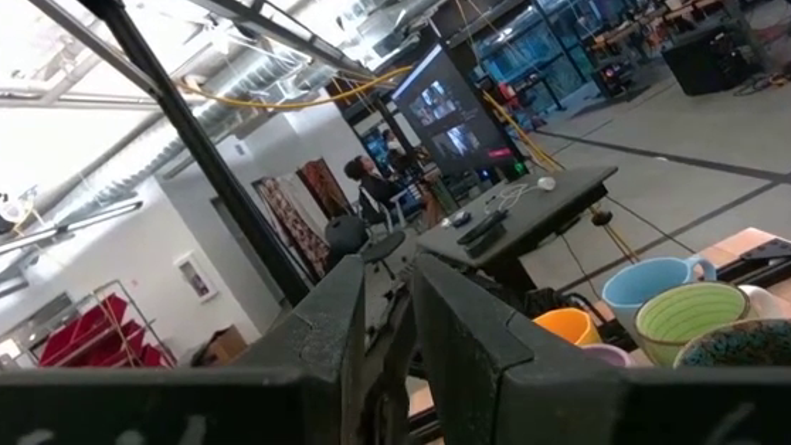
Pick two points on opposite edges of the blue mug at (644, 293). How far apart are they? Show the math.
Physical size ~ 9.5 cm
Endpoints: (617, 317), (688, 258)
Size in pixels = sqrt((688 - 617)**2 + (317 - 258)**2) = 92 px
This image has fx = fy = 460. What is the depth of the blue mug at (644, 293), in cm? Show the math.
Depth = focal length * physical size / size in pixels = 460 * 9.5 / 92 = 47.5 cm
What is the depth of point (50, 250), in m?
4.848
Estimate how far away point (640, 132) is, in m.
4.373
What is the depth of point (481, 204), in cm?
153.6
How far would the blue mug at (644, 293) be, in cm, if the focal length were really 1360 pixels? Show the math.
Depth = focal length * physical size / size in pixels = 1360 * 9.5 / 92 = 140.4 cm
